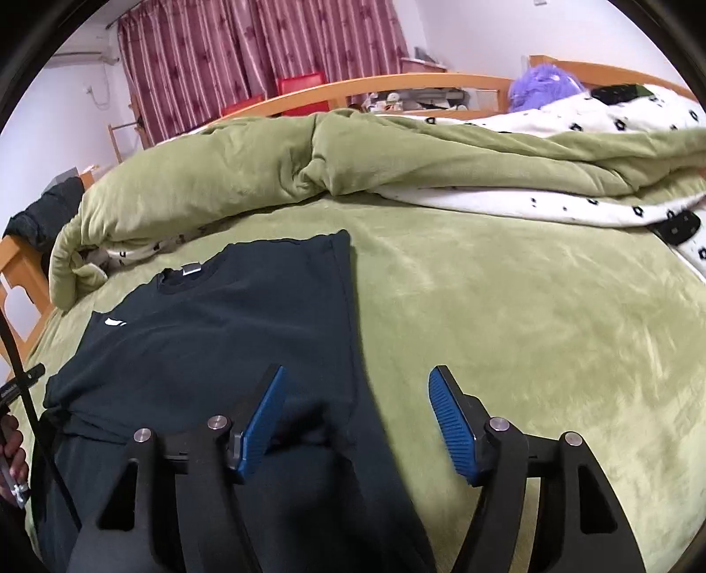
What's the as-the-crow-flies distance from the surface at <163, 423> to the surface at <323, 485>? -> 16.6 centimeters
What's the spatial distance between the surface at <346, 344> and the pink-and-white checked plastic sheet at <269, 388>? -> This image doesn't seem to have a pink-and-white checked plastic sheet in it.
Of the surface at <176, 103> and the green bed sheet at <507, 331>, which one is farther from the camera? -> the surface at <176, 103>
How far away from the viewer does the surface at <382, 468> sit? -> 13.5 centimeters
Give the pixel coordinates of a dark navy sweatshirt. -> <220, 318>
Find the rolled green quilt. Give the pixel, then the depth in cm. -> <264, 167>, 46.1 centimeters
